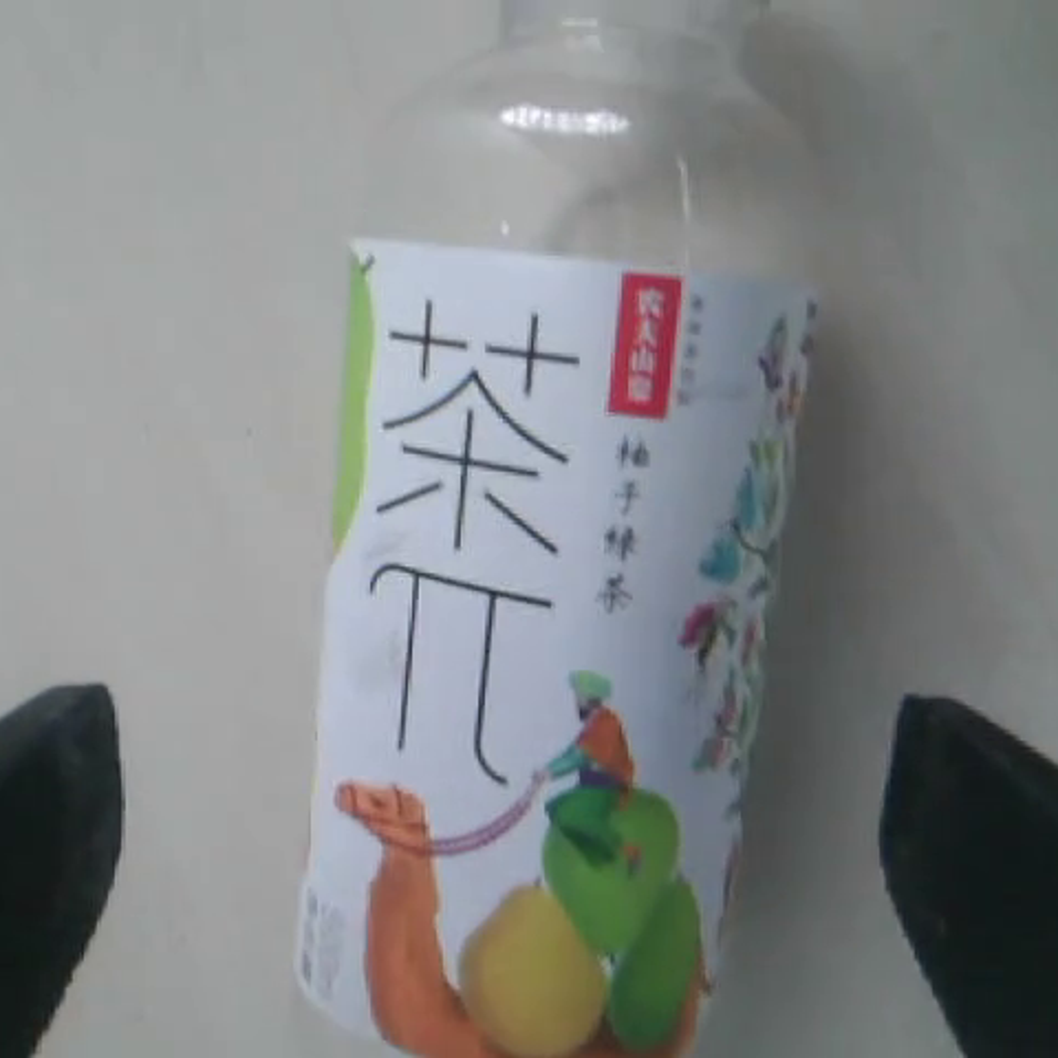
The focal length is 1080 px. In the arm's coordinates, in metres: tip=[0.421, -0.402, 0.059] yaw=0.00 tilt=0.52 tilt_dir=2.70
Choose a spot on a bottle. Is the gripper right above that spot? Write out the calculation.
Bottle: pixel (554, 664)
Spot straight below the gripper: (579, 720)
Gap right in the image ≈ -0.004 m
Gap up in the image ≈ 0.007 m
Image right, in the arm's axes = (cos(yaw), sin(yaw)) = (cos(0.00), sin(0.00)) = (1.000, 0.000)
Image up, in the arm's axes = (-sin(yaw), cos(yaw)) = (0.000, 1.000)
Move = gap right × image right + gap up × image up = -0.004 × (1.000, 0.000) + 0.007 × (0.000, 1.000) = (-0.004, 0.007) m
Goal = tip + move = (0.421, -0.402) + (-0.004, 0.007) = (0.417, -0.395) m
Length of the move = √((-0.004)² + 0.007²) = 0.008 m
Lined up (within 0.02 m)? 0.008 < 0.02, so yes
